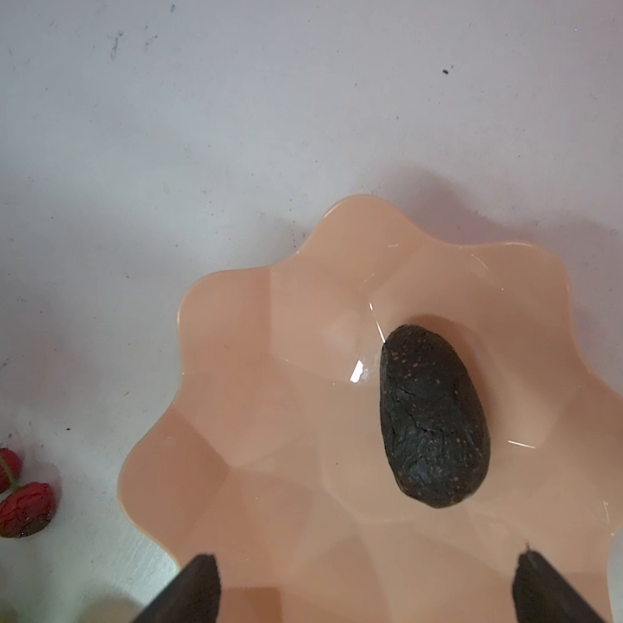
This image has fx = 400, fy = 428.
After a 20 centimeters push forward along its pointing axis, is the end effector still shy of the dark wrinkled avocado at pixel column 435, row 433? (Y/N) N
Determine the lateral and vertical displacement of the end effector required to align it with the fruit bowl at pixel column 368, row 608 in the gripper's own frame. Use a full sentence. In the end effector's frame, pointing the fingers straight at the fruit bowl at pixel column 368, row 608 calls for a shift of 0.2 centimeters to the right and 13.6 centimeters down.
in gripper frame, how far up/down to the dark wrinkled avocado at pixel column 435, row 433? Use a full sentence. The up/down offset of the dark wrinkled avocado at pixel column 435, row 433 from the tool axis, in gripper coordinates, is 3.5 centimeters down.
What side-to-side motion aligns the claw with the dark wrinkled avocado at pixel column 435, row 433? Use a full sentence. With respect to the gripper tips, the lateral displacement of the dark wrinkled avocado at pixel column 435, row 433 is 3.4 centimeters to the right.
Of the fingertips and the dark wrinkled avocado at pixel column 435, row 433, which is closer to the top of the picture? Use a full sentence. The dark wrinkled avocado at pixel column 435, row 433 is nearer the top of the picture than the fingertips.
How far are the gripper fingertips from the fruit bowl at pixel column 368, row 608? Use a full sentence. Distance from the claw tips to the fruit bowl at pixel column 368, row 608 is estimated at 15.7 centimeters.
